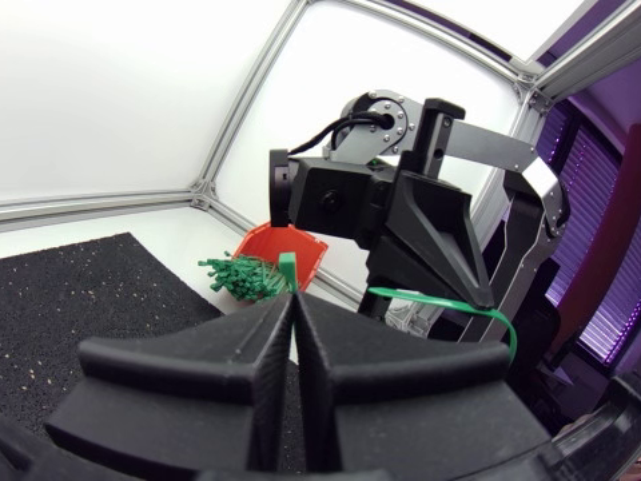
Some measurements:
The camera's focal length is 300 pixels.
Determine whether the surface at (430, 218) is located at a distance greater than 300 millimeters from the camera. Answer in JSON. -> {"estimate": false}
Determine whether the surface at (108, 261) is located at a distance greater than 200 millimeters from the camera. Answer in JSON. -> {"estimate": true}
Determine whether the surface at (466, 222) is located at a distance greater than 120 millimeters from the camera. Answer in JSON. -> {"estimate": true}
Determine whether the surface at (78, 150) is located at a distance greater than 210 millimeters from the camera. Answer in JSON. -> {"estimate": true}
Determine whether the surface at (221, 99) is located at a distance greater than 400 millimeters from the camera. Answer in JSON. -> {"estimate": true}
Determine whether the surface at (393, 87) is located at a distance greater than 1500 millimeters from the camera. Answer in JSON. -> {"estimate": false}
